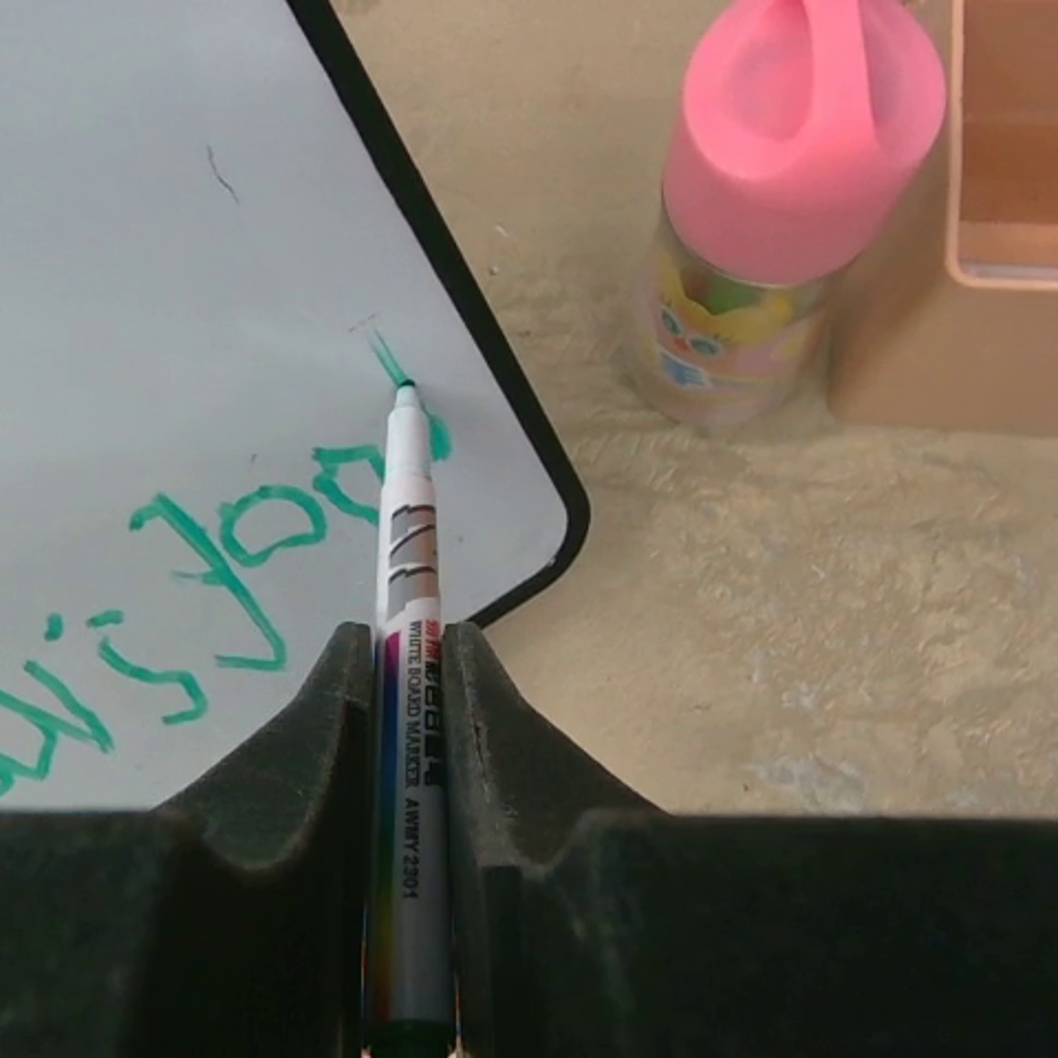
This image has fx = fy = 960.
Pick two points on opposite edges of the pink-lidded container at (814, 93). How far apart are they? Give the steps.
Actual size ≈ 3.8 cm
Edges: (663, 183), (879, 231)
Size in the image = √((879 - 663)² + (231 - 183)²) = 221 px
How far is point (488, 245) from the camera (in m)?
0.29
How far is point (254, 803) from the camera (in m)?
0.08
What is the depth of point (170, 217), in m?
0.16
